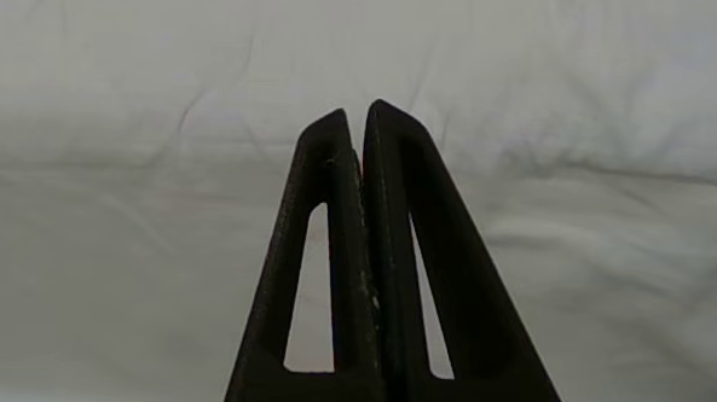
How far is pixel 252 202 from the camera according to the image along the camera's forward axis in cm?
37.5

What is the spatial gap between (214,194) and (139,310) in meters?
0.09

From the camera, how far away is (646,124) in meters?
0.38

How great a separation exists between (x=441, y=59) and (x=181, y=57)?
0.402ft

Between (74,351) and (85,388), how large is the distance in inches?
1.26

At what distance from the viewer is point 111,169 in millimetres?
364

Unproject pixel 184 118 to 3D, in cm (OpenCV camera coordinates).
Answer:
(-8.1, -3.8, 35.6)

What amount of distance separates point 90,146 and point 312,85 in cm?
10.8

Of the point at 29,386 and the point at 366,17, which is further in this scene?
the point at 29,386

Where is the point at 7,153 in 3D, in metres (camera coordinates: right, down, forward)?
(-0.166, -0.022, 0.357)

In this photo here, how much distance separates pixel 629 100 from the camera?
14.88 inches

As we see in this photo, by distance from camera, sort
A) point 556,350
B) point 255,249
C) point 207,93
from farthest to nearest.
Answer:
point 556,350
point 255,249
point 207,93

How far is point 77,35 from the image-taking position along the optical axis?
36.5 cm

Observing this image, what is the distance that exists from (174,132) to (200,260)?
73 millimetres

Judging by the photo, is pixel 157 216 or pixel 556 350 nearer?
pixel 157 216

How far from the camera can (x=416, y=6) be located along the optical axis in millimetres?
394

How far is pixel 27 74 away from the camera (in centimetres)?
35.4

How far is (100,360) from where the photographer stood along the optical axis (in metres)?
0.45

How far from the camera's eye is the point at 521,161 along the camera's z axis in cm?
37.7

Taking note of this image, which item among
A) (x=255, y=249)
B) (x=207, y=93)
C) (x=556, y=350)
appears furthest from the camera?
(x=556, y=350)

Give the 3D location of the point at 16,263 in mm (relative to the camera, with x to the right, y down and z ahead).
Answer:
(-180, 33, 399)

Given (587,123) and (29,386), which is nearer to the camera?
(587,123)

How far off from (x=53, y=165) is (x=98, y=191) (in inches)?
0.95
